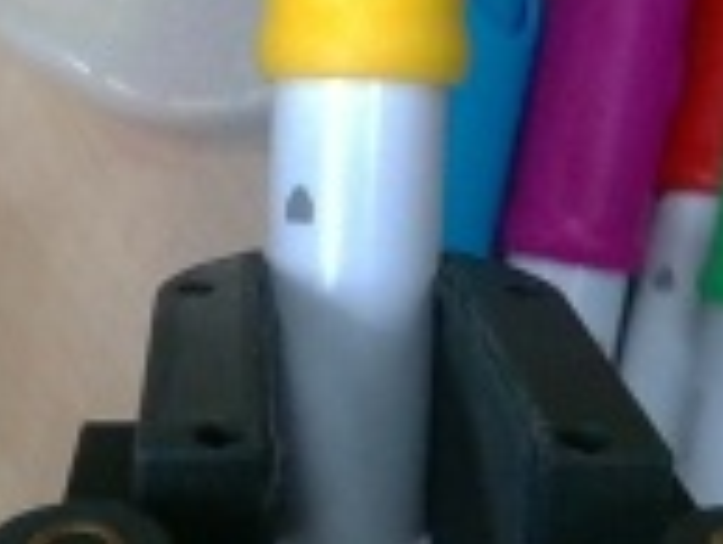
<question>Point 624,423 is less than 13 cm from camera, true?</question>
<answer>yes</answer>
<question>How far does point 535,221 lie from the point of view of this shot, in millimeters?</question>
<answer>146 mm</answer>
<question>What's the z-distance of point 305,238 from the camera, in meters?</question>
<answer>0.101 m</answer>
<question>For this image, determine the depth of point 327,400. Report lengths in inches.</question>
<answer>3.9 in</answer>
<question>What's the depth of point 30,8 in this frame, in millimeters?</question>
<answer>191 mm</answer>
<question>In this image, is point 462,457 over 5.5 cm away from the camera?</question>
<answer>yes</answer>
